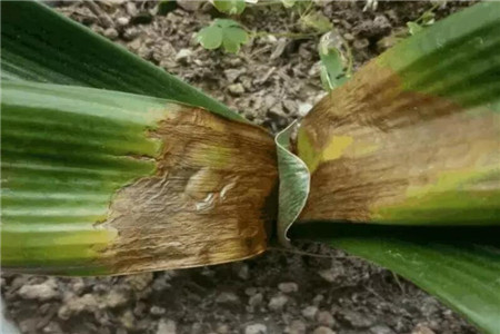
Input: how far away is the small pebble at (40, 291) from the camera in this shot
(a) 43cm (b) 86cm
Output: a
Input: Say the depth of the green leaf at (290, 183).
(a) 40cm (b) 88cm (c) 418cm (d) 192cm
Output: a
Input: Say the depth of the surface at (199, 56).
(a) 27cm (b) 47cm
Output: b
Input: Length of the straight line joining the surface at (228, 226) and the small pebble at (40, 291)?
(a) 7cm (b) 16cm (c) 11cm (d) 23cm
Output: a
